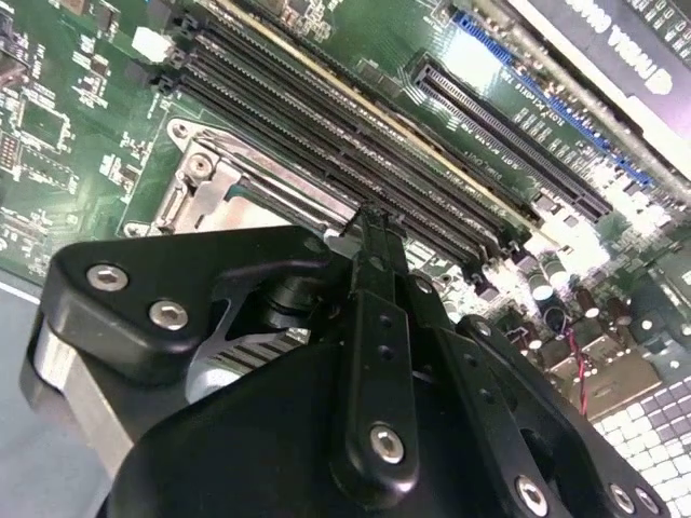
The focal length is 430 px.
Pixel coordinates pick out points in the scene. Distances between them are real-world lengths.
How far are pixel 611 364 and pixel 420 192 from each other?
0.122m

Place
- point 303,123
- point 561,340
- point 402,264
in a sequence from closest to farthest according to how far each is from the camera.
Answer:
1. point 402,264
2. point 303,123
3. point 561,340

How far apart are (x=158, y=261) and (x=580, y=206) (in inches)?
5.67

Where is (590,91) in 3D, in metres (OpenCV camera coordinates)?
(0.046, -0.031, 0.078)

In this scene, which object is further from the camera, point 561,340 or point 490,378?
point 561,340

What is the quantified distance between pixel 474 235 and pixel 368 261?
7.2cm

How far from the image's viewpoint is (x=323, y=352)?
0.084m

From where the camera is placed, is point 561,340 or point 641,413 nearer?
point 641,413

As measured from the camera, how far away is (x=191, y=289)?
0.254 feet

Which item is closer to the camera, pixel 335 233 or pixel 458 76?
pixel 458 76

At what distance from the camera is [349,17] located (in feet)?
0.436

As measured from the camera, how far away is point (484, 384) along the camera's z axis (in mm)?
85

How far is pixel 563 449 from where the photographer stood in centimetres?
8.9

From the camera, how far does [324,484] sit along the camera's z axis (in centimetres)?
6.0

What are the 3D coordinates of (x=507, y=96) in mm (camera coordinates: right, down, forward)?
(56, -54, 144)

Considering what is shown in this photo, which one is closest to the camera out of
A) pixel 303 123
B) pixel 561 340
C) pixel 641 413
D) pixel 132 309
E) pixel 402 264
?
pixel 132 309

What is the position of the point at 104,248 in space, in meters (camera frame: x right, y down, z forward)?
(-0.043, -0.001, 0.076)

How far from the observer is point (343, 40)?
13.7cm

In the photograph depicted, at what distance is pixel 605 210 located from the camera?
156 millimetres

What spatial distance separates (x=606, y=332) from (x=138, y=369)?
0.193m

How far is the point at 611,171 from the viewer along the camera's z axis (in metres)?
0.157

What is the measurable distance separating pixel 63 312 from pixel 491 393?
77mm

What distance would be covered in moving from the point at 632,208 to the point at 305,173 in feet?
0.422
